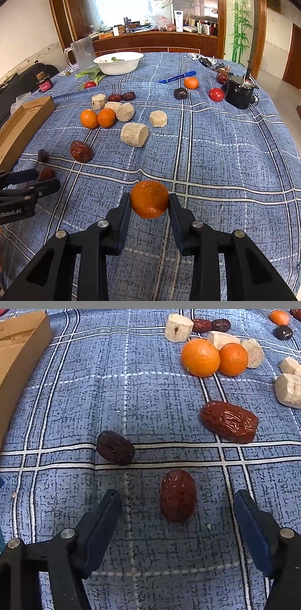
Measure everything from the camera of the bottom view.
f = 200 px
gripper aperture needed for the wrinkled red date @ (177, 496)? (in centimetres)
2.2
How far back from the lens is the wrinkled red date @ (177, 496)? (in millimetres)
112
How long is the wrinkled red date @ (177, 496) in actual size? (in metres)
0.033
